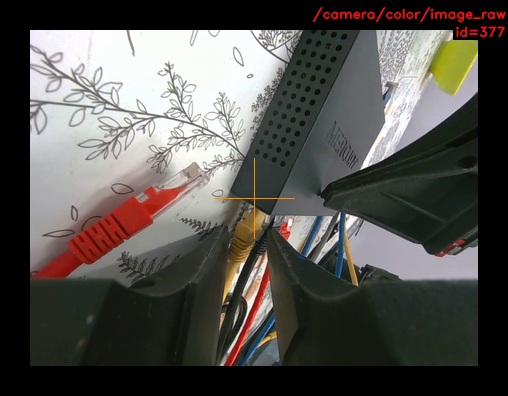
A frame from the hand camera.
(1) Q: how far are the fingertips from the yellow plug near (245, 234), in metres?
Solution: 0.002 m
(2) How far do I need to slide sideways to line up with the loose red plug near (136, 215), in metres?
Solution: 0.032 m left
